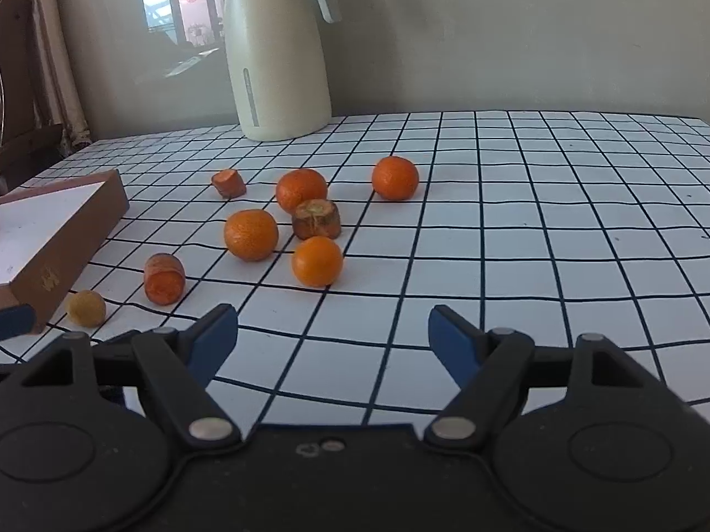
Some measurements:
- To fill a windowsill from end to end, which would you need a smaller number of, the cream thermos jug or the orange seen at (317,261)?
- the cream thermos jug
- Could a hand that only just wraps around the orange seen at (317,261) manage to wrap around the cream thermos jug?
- no
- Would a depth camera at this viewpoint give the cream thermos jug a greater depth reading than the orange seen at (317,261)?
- yes
